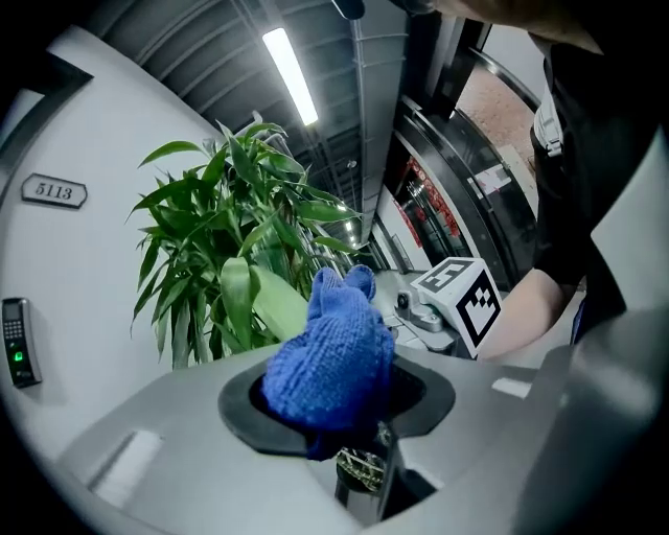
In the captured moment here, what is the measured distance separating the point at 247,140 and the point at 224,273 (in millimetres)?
353

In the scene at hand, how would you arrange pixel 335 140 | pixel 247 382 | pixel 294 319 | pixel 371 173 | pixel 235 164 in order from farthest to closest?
pixel 371 173, pixel 335 140, pixel 235 164, pixel 294 319, pixel 247 382

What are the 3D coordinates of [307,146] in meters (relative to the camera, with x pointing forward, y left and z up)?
(2.169, 0.387, 1.884)

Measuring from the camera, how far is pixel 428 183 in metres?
2.494

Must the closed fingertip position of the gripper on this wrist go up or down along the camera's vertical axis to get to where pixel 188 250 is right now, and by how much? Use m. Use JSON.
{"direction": "up", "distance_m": 0.086}

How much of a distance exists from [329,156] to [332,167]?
0.355 m

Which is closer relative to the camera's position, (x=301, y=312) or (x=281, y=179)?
(x=301, y=312)

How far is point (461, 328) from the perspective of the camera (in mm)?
99

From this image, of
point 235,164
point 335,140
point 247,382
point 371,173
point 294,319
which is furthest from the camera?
point 371,173

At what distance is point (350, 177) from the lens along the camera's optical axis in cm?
347.0

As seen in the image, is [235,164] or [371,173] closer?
[235,164]

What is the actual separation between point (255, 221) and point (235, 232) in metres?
0.052

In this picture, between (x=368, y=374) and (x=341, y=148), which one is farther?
(x=341, y=148)

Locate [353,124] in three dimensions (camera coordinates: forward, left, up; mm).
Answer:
(2052, -352, 2265)

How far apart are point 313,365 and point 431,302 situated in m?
0.125

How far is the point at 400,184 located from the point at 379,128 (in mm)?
1716

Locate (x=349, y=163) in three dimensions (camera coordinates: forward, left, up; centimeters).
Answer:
(269.8, -33.4, 192.4)

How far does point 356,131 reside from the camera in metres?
2.208

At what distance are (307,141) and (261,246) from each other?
103.93 inches

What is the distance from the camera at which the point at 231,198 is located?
31.3 centimetres

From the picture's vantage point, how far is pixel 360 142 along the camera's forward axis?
247.2cm

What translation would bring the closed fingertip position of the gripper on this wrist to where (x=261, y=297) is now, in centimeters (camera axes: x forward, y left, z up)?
(5.7, 8.7, 1.6)

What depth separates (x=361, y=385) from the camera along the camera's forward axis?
6.4 cm

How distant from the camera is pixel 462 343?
99 mm

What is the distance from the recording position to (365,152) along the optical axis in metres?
2.475

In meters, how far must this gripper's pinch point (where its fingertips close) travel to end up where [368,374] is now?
0.045

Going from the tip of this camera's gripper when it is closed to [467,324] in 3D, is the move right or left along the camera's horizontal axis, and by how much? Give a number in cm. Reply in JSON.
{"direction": "right", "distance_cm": 10.1}
